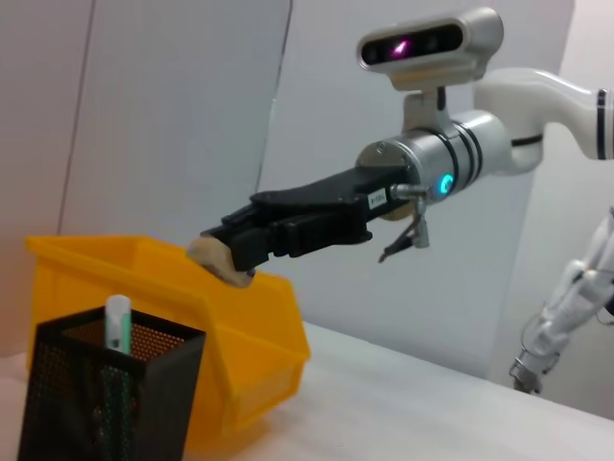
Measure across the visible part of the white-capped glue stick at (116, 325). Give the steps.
True span: about 1.5 cm
Edges: (105, 325), (130, 325)
Apparent span = 130 - 105 = 25 px
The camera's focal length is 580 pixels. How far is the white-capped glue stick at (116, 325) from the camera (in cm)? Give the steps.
Distance from the camera = focal length * true span / apparent span = 580 * 1.5 / 25 = 34.8 cm
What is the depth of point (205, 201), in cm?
79.1
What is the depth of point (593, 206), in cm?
233.8
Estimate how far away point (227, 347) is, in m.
0.548
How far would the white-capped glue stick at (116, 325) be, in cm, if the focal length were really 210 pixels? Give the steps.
Distance from the camera = focal length * true span / apparent span = 210 * 1.5 / 25 = 12.6 cm
